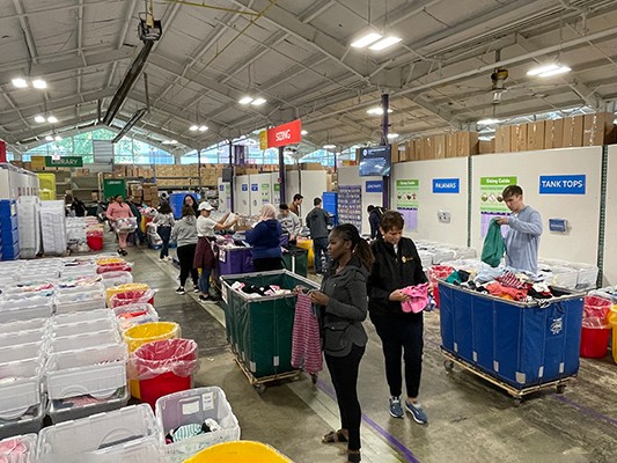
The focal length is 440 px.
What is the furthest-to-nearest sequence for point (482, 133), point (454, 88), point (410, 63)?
1. point (482, 133)
2. point (454, 88)
3. point (410, 63)

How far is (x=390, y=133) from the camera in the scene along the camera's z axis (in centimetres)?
2119

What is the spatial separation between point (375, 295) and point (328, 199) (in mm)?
10225

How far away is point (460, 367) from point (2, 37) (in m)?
10.7

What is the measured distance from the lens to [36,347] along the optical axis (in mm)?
3289

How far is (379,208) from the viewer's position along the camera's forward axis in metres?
7.95

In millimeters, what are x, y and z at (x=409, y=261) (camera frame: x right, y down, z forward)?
(736, 215, 3164)

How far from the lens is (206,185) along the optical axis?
74.1 ft

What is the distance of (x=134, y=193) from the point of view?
19.3 metres

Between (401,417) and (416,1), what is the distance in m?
6.96

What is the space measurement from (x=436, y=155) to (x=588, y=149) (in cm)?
278

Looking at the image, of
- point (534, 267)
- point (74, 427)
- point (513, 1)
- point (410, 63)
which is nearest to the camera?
point (74, 427)

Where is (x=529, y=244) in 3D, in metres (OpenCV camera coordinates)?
(2.34, 0.14, 4.56)

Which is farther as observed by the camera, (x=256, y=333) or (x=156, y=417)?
(x=256, y=333)

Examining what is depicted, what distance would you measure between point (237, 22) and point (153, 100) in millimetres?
11224

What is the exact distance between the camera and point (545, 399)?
3653 millimetres

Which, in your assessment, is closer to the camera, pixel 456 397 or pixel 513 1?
pixel 456 397

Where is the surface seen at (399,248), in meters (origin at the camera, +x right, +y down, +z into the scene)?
(0.67, 0.12, 3.17)

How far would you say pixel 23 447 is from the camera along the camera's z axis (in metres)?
2.11

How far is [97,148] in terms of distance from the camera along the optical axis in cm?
2600

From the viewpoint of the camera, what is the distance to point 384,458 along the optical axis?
116 inches

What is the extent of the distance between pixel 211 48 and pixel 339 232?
10.7 m

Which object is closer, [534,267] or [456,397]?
[456,397]
